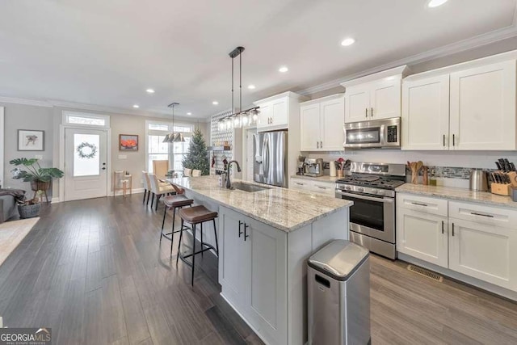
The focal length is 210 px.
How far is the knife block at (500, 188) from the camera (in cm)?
214.6
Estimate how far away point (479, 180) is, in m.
2.408
